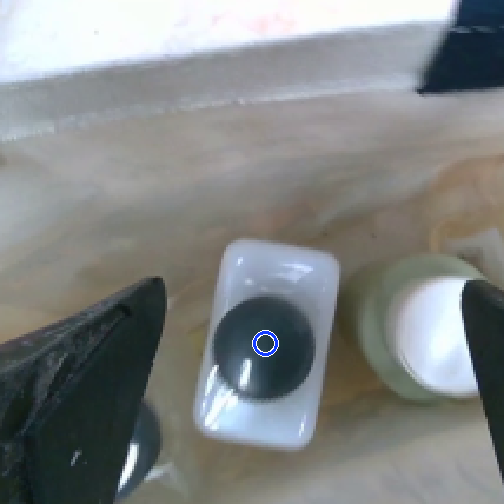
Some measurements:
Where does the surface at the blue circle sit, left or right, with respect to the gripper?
left
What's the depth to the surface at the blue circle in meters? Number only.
0.162
